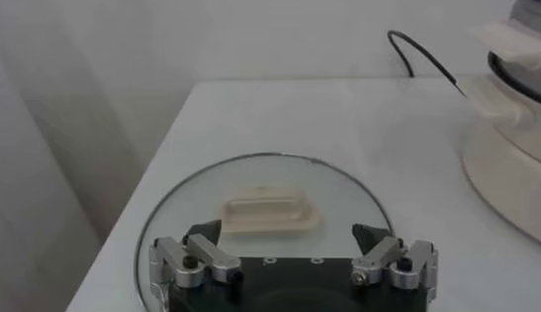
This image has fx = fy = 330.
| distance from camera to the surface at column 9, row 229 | 56 cm |
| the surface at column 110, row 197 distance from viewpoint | 90 cm |
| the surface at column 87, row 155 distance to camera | 81 cm |
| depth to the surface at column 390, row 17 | 60 cm |
